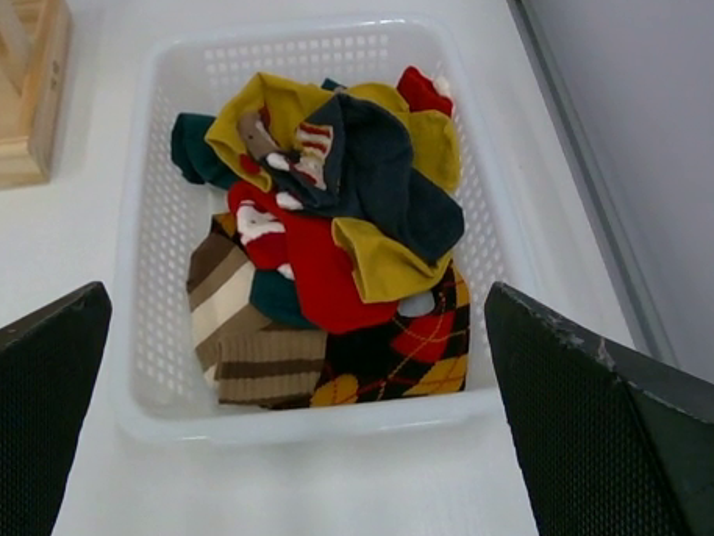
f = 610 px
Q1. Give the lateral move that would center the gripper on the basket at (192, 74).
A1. 9.9 centimetres left.

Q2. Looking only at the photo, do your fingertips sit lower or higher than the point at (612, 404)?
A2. Higher.

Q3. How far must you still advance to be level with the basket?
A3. 36.2 centimetres.

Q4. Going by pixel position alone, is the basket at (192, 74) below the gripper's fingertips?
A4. No.

